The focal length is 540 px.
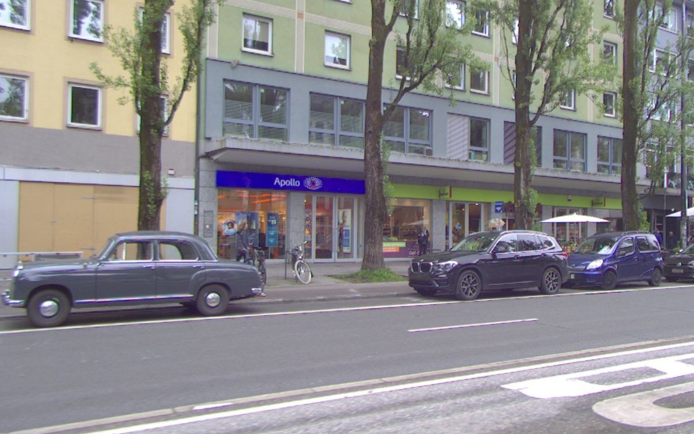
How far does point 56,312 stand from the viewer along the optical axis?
9.28 metres

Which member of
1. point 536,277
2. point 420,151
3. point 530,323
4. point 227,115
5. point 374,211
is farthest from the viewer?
point 420,151

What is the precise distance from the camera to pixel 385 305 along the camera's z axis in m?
11.2

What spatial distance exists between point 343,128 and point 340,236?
484cm

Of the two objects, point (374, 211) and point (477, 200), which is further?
point (477, 200)

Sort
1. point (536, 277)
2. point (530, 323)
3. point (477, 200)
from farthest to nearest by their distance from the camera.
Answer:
point (477, 200)
point (536, 277)
point (530, 323)

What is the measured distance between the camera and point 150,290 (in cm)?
992

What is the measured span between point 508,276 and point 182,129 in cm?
1358

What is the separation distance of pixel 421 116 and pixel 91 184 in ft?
50.1

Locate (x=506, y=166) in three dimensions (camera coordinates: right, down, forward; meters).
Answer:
(7.71, -2.32, 25.80)

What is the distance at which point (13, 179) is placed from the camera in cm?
1863

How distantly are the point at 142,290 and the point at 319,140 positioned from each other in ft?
41.5

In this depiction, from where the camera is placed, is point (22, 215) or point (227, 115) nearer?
point (22, 215)

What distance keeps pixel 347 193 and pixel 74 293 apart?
51.7 feet

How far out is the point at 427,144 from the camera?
2570cm

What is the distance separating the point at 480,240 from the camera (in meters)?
15.1

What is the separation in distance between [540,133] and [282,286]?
2027 centimetres

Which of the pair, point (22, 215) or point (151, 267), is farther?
point (22, 215)

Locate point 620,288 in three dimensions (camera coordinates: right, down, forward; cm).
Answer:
(745, 188, 1436)

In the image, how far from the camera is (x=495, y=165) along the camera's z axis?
25.5m

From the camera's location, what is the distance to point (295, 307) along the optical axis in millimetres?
11007

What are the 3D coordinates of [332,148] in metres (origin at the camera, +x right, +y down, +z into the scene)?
(-0.54, -2.63, 21.76)

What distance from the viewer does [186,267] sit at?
10.2m
